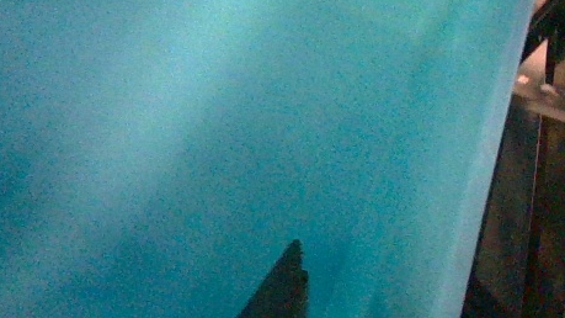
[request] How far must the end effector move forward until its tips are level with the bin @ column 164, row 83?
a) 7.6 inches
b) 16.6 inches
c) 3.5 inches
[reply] c) 3.5 inches
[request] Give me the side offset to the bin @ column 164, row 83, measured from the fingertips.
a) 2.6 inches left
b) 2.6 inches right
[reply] a) 2.6 inches left
